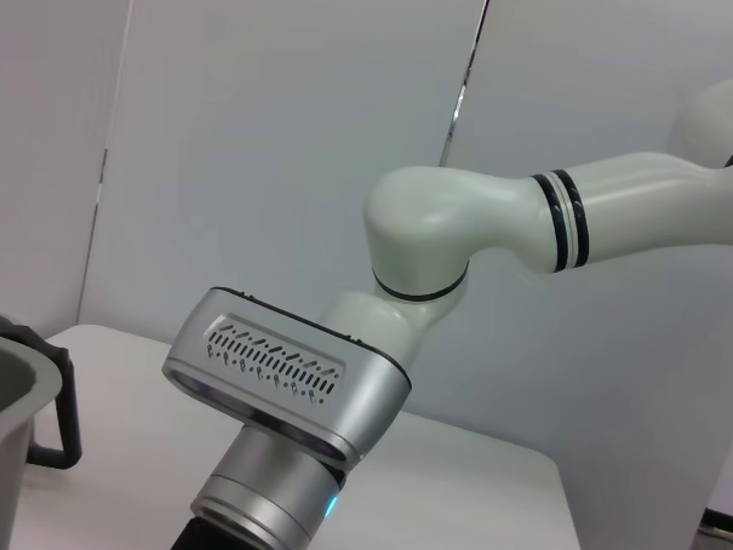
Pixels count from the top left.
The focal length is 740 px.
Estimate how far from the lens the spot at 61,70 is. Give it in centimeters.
72.1
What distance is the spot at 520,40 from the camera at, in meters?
0.786
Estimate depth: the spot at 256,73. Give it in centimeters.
81.9
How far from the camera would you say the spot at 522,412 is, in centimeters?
85.7
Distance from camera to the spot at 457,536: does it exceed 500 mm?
Yes
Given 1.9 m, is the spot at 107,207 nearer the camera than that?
Yes
